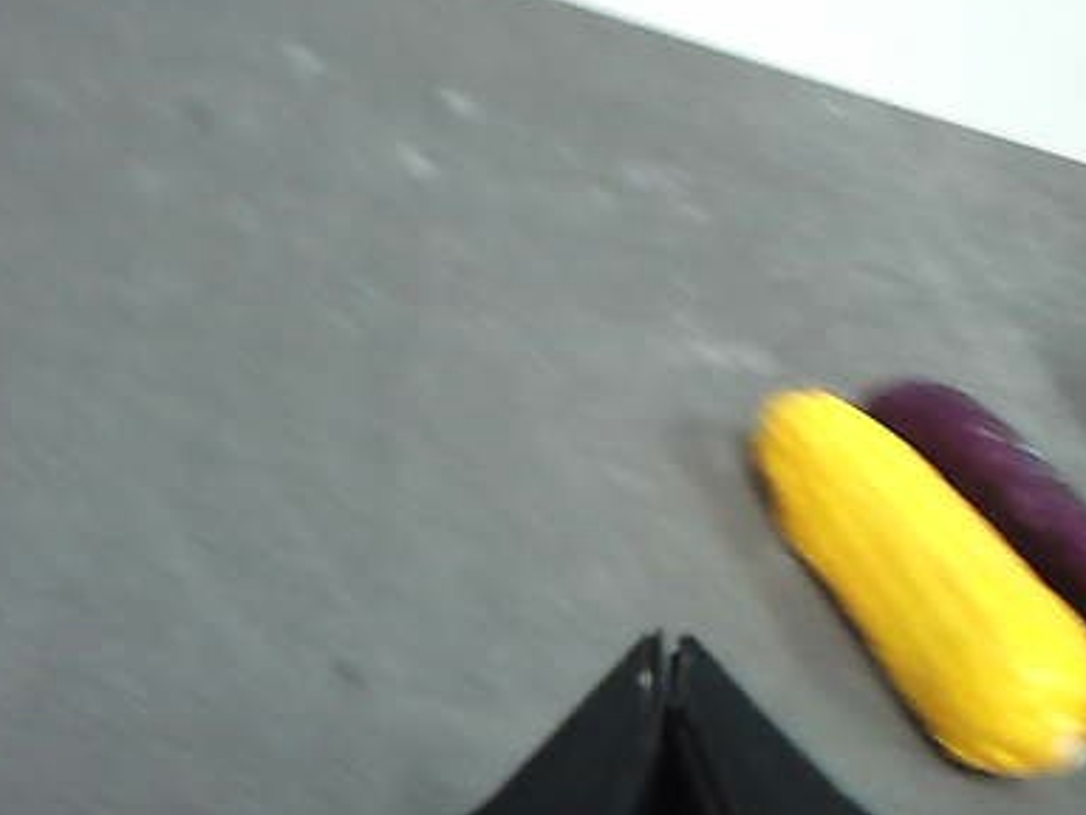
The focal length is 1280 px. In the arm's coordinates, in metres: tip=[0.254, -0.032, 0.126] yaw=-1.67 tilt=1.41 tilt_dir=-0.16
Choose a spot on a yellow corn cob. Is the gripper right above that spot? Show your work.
Yellow corn cob: pixel (929, 581)
Where the gripper would land: below the image
Error right in the image ≈ 0.099 m
Error up in the image ≈ 0.158 m
Image right, in the arm's axes = (cos(yaw), sin(yaw)) = (cos(-1.67), sin(-1.67)) = (-0.099, -0.995)
Image up, in the arm's axes = (-sin(yaw), cos(yaw)) = (0.995, -0.099)
Move = error right × image right + error up × image up = 0.099 × (-0.099, -0.995) + 0.158 × (0.995, -0.099) = (0.147, -0.114) m
Target = tip + move = (0.254, -0.032) + (0.147, -0.114) = (0.401, -0.146) m
Distance to move = √(0.147² + (-0.114)²) = 0.186 m
Lined up (within 0.02 m)? 0.186 ≥ 0.02, so no
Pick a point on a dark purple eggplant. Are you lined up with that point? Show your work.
Dark purple eggplant: pixel (1073, 570)
Where the gripper would land: below the image
Error right in the image ≈ 0.148 m
Error up in the image ≈ 0.184 m
Image right, in the arm's axes = (cos(yaw), sin(yaw)) = (cos(-1.67), sin(-1.67)) = (-0.099, -0.995)
Image up, in the arm's axes = (-sin(yaw), cos(yaw)) = (0.995, -0.099)
Move = error right × image right + error up × image up = 0.148 × (-0.099, -0.995) + 0.184 × (0.995, -0.099) = (0.168, -0.165) m
Target = tip + move = (0.254, -0.032) + (0.168, -0.165) = (0.422, -0.197) m
Distance to move = √(0.168² + (-0.165)²) = 0.235 m
Lined up (within 0.02 m)? 0.235 ≥ 0.02, so no
